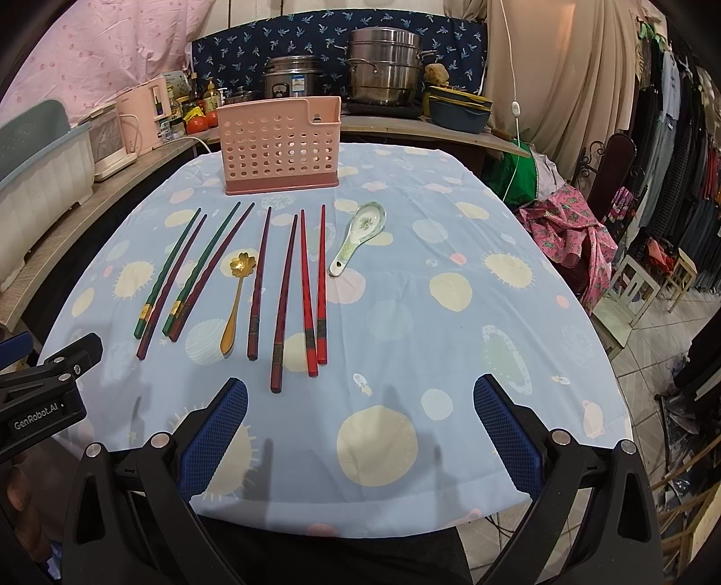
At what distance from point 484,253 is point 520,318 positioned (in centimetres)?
10.3

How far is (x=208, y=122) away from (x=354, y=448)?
46.85 inches

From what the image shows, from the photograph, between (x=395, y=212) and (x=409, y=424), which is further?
(x=395, y=212)

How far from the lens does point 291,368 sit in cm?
20.0

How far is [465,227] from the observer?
355mm

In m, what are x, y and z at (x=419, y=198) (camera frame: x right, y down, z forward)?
(0.087, -0.159, 0.401)

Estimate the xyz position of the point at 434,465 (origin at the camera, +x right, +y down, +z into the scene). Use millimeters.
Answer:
(47, 106, 155)

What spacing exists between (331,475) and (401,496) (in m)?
0.046

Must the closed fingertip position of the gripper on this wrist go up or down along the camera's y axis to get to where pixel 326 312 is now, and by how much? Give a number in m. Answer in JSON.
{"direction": "up", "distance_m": 0.028}

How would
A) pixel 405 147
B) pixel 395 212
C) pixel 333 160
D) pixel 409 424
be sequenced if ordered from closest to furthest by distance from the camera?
1. pixel 409 424
2. pixel 395 212
3. pixel 333 160
4. pixel 405 147

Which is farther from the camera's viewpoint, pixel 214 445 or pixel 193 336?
pixel 193 336

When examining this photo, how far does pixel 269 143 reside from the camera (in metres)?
0.346

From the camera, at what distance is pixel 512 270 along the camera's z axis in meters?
0.298

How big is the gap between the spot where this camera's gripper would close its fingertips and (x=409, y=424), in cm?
7.1

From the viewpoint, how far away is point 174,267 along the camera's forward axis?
0.273m

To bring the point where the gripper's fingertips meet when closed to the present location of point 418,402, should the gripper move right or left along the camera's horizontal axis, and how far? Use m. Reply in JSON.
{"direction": "right", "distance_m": 0.038}

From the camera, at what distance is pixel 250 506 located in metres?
0.128

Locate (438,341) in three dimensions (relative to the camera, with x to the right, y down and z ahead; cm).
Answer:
(6.3, 3.3, 22.5)

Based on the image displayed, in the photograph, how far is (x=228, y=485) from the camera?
0.135 metres

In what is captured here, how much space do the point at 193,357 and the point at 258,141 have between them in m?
0.316

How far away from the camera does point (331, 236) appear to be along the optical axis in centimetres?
31.8

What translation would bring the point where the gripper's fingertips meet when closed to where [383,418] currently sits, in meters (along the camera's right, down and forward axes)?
(0.013, 0.042, 0.048)

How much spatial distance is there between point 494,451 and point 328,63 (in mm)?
1485

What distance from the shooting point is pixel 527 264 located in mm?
308

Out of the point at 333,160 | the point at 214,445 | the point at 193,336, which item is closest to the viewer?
the point at 214,445

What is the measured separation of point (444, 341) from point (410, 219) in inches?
7.53

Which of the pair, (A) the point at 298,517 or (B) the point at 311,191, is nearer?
(A) the point at 298,517
